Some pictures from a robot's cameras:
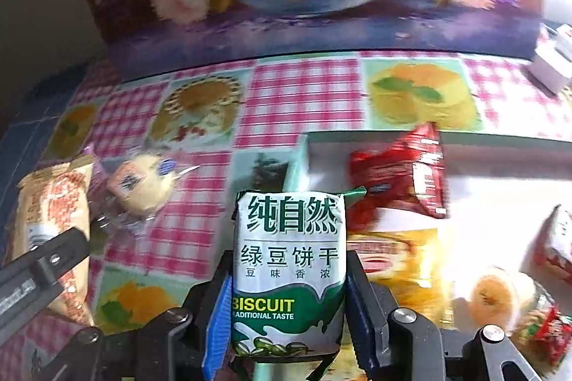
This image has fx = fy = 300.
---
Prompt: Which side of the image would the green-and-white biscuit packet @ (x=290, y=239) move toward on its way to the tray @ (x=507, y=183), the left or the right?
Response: Right

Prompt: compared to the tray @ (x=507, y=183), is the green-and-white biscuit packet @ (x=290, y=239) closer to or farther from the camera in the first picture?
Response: Closer

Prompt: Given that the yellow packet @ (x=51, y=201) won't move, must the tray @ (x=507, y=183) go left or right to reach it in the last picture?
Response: Left

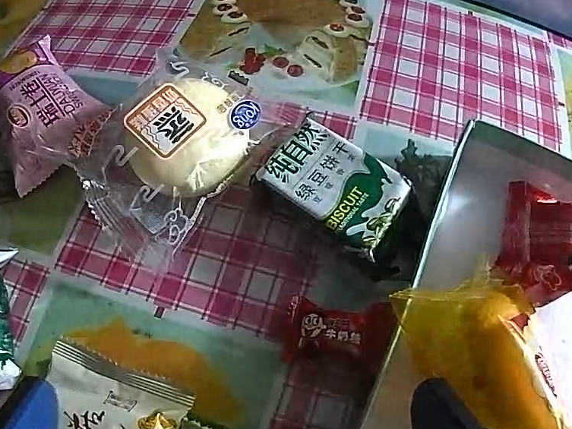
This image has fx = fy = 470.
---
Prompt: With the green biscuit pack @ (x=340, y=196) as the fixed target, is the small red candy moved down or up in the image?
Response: Up

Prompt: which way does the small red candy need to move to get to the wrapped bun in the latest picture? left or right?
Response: Left

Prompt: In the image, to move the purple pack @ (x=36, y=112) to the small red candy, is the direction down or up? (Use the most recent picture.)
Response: Down

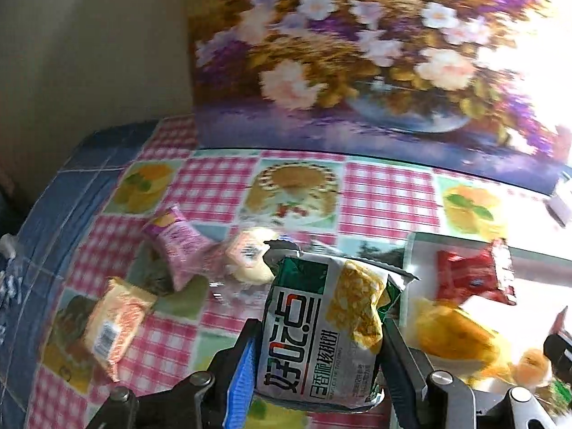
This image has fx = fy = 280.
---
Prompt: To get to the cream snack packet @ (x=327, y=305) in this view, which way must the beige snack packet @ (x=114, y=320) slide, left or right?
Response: Right

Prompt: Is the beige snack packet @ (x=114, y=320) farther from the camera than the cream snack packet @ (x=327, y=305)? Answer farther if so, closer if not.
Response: Farther

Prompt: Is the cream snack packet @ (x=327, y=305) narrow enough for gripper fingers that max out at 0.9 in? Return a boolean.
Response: False

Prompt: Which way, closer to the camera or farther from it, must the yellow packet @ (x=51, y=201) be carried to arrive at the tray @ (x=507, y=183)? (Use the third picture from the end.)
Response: Farther

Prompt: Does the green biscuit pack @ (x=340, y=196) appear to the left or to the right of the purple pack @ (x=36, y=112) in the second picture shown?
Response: Right

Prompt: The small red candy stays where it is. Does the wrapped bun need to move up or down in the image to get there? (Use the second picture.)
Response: Down

